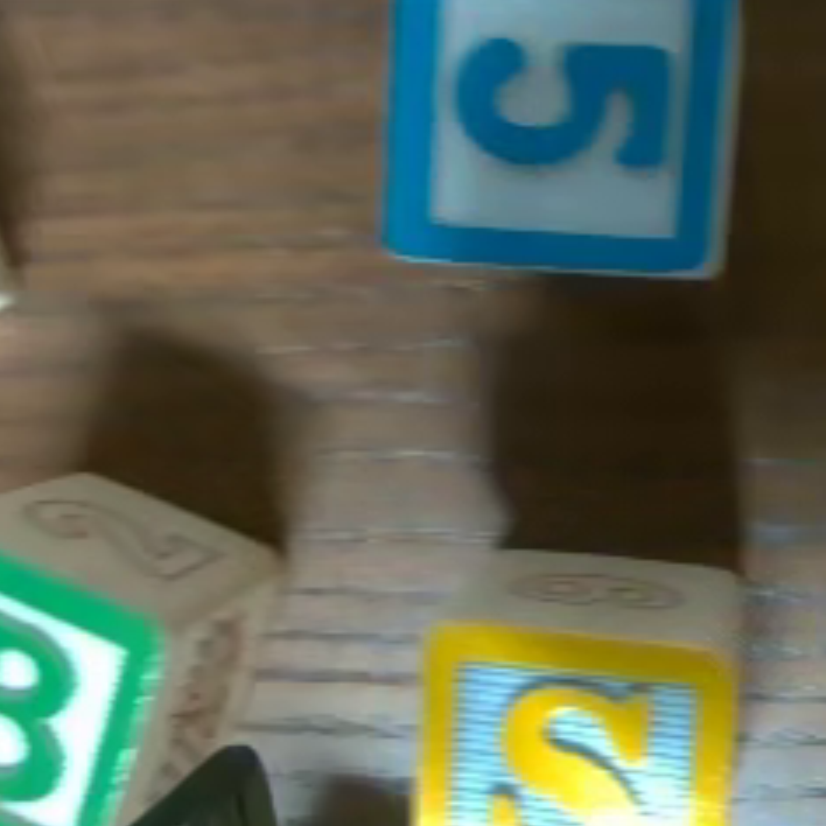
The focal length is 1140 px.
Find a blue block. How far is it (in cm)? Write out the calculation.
Position in the image: (565, 71)
Edge pixels: (394, 88), (733, 103)
Size in pixels = sqrt((733 - 394)^2 + (103 - 88)^2) = 339 px
Physical size: about 3.0 cm
Depth = focal length * physical size / size in pixels = 1140 * 3.0 / 339 = 10.1 cm
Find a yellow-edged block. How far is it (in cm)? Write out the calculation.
Position in the image: (572, 803)
Edge pixels: (424, 732), (731, 756)
Size in pixels = sqrt((731 - 424)^2 + (756 - 732)^2) = 308 px
Physical size: about 2.9 cm
Depth = focal length * physical size / size in pixels = 1140 * 2.9 / 308 = 10.7 cm
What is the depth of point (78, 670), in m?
0.11
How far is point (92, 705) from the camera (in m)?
0.11
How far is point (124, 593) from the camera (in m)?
0.12
